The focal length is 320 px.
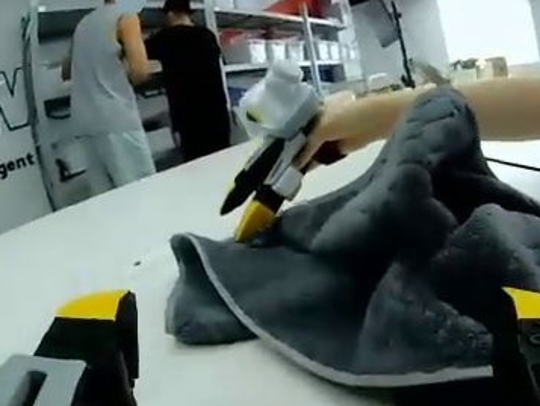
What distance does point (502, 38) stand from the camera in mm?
4170

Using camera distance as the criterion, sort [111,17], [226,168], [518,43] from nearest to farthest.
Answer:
[226,168]
[111,17]
[518,43]

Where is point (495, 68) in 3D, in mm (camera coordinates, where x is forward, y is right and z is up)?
(2887, 2679, 1535)

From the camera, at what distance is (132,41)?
1.338 m

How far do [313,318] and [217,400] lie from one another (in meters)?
0.089

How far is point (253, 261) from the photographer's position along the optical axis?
0.988 feet

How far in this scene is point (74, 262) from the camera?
16.48 inches

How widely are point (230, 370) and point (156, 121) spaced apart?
9.329 feet

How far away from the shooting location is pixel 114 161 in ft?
5.003

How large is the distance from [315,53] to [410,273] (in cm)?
381.1

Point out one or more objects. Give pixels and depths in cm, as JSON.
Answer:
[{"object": "white tabletop", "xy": [50, 249], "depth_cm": 49.4}, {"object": "towel", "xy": [460, 279], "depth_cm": 12.7}]

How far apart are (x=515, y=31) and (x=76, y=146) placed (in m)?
6.738

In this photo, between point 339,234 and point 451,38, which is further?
point 451,38

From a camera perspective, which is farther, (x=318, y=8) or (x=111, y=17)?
(x=318, y=8)

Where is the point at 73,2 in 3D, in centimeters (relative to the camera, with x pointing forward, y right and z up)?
(193.2, -174.8, 156.1)

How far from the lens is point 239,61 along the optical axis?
2918mm

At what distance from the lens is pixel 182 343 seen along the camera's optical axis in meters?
0.232

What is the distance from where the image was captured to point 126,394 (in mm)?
77
